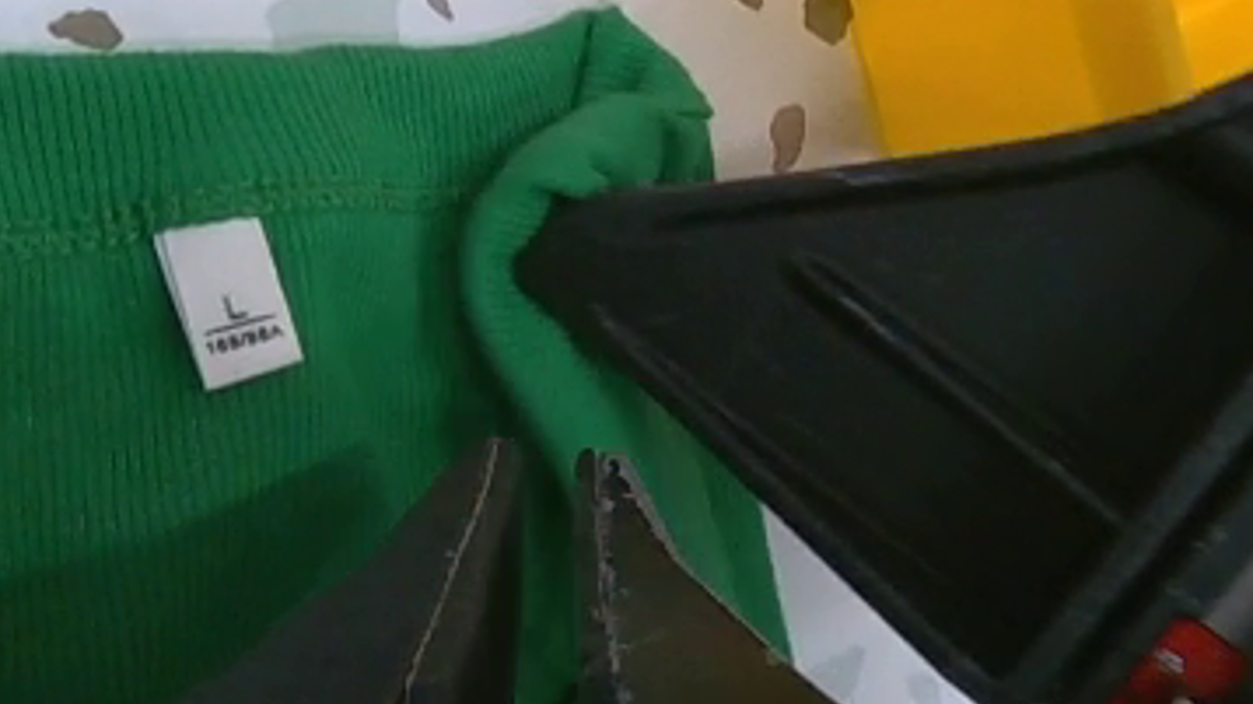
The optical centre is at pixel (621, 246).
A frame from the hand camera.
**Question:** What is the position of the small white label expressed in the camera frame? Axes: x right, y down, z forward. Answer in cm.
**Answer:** [-4.4, 0.3, 15.2]

